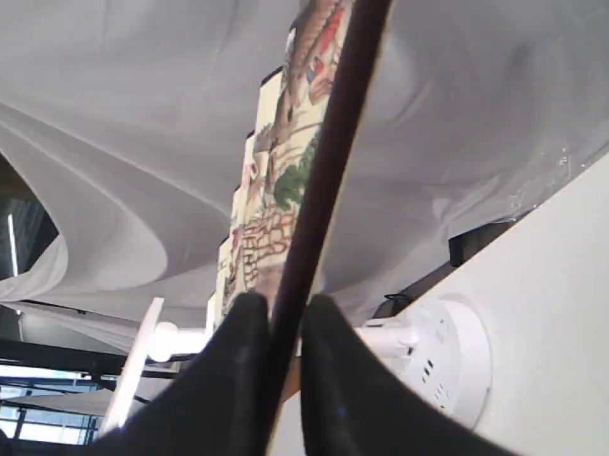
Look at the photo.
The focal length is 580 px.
Measured from the camera, the surface at column 567, row 411 is 1.5 ft away.
The surface at column 4, row 41 lies at roughly 4.7 ft from the camera.
The photo places the surface at column 155, row 147 at a depth of 5.8 ft.
